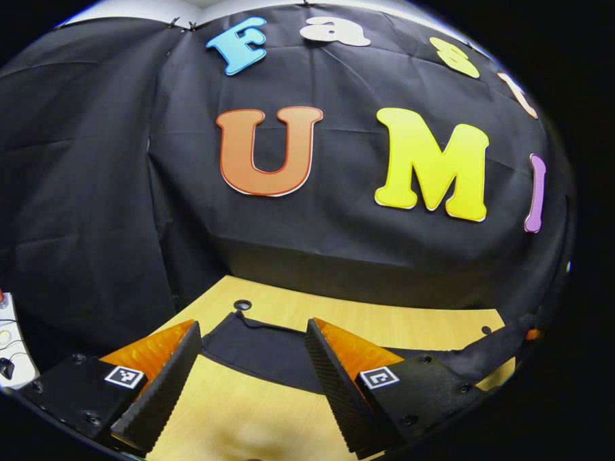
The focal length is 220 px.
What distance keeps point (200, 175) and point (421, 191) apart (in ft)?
2.097

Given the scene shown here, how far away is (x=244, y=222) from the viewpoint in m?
0.616

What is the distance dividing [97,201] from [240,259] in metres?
0.540

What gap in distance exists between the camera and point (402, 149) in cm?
46.9

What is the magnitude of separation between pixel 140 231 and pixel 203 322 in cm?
43.6

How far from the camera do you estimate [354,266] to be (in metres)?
0.568

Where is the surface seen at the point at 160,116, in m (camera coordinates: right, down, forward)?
(-0.492, -0.479, 0.546)

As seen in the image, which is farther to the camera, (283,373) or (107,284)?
(107,284)

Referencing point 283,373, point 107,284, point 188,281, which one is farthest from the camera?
point 188,281

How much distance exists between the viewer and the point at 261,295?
0.651 metres

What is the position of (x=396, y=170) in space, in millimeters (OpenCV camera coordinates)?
(225, -163, 487)

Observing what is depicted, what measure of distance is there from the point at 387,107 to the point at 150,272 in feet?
3.256

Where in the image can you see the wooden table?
(248, 417)

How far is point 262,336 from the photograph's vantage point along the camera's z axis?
471 mm

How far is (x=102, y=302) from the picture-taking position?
0.483 m

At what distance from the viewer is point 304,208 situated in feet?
1.882

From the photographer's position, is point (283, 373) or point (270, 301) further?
point (270, 301)

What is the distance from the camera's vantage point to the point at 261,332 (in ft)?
1.585
